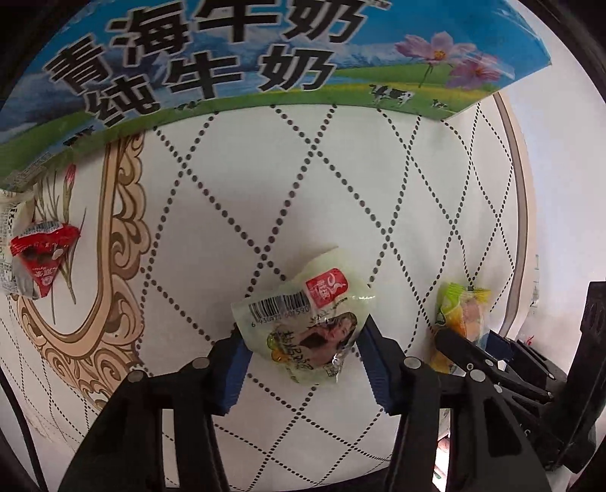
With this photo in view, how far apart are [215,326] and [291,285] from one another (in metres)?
0.052

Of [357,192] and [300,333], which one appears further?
[357,192]

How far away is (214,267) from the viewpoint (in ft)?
0.356

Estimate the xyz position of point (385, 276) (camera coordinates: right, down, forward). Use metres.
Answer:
(0.046, 0.011, 0.128)

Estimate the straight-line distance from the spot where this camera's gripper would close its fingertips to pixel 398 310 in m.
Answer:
0.057

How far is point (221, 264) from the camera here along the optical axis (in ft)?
0.359

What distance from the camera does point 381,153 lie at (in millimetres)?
119

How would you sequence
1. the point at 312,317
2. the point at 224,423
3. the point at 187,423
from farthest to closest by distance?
the point at 224,423, the point at 312,317, the point at 187,423

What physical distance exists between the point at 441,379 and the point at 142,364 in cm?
15.3

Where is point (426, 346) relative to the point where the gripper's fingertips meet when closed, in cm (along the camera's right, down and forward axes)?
(8.9, 3.2, 1.6)

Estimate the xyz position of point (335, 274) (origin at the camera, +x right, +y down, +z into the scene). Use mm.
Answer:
(12, 8, 97)

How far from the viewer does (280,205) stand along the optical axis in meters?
0.112

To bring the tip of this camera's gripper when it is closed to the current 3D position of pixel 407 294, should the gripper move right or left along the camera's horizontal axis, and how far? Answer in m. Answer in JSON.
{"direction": "right", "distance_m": 0.063}

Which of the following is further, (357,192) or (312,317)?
(357,192)

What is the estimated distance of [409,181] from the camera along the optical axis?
0.125 m

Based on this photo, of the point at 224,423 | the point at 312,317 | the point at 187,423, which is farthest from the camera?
the point at 224,423

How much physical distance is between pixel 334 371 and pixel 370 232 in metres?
0.075

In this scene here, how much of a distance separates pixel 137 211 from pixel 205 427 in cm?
10.6

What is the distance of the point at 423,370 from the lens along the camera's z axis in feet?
0.224

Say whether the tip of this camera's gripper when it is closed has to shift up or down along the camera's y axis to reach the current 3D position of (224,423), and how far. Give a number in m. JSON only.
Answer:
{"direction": "down", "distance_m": 0.075}

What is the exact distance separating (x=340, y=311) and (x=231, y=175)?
3.21 inches

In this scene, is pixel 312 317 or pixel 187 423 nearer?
pixel 187 423

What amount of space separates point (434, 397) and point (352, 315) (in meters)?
0.050

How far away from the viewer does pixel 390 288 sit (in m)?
0.130

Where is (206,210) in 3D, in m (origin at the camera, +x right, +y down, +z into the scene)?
(-0.049, -0.022, 0.105)

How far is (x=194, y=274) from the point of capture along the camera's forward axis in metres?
0.107

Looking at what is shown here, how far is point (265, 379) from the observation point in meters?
0.121
